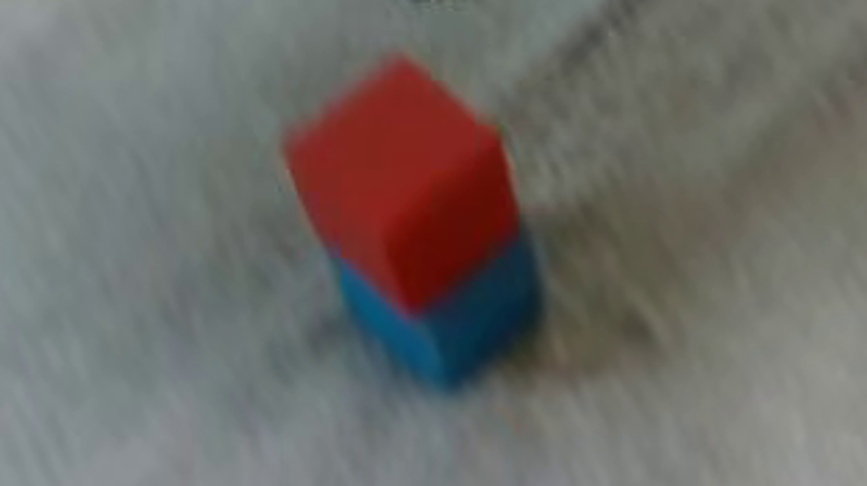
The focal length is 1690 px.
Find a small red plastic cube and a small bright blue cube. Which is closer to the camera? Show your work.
Small red plastic cube: at (398, 170), depth ≈ 38.3 cm
Small bright blue cube: at (448, 340), depth ≈ 43.0 cm
Depths: 38.3 < 43.0
Closer to the camera: small red plastic cube
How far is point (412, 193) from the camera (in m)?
0.380
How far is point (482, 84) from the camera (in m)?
0.507
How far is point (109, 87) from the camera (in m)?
0.521
